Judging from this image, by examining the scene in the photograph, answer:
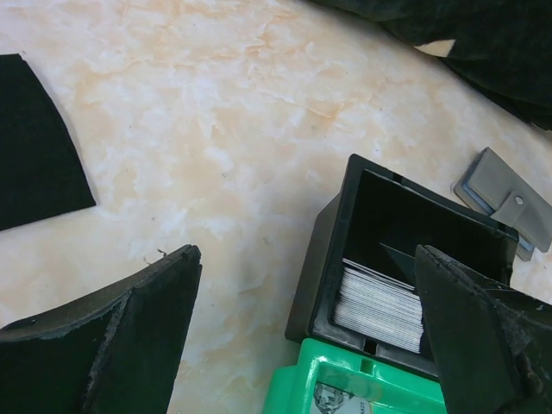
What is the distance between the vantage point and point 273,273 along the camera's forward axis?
27.5 centimetres

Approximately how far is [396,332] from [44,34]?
0.333 meters

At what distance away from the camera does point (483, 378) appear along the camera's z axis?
8.7cm

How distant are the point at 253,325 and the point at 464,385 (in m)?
0.174

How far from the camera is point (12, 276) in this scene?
228mm

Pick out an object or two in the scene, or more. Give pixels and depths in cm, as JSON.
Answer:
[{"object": "green plastic bin", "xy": [366, 379], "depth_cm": 19.0}, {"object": "black plastic bin", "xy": [426, 220], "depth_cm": 26.7}]

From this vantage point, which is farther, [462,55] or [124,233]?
[462,55]

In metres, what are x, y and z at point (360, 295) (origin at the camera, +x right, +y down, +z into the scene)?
(0.047, 0.049, 0.204)

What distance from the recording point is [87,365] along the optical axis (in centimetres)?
7.7

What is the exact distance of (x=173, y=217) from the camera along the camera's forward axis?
0.888 feet

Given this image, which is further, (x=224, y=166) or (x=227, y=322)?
(x=224, y=166)

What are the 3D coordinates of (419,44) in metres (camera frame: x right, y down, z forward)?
(0.163, -0.184, 0.408)

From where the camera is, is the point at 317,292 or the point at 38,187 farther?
the point at 38,187

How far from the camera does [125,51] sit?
316 mm

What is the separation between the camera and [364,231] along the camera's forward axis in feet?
0.984

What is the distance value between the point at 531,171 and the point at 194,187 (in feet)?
1.278

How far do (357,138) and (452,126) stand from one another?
5.26 inches

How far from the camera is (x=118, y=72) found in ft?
1.003
